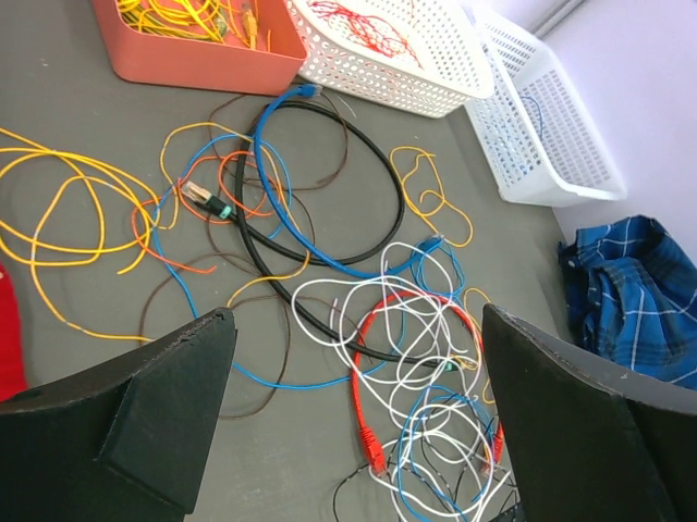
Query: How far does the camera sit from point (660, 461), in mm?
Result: 60 mm
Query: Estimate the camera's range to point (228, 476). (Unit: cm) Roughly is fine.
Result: 30 cm
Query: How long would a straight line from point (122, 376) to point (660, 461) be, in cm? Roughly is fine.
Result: 9 cm
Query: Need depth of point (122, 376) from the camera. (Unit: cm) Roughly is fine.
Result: 9 cm
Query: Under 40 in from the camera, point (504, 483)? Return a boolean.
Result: true
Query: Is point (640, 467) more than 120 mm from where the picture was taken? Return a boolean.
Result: false
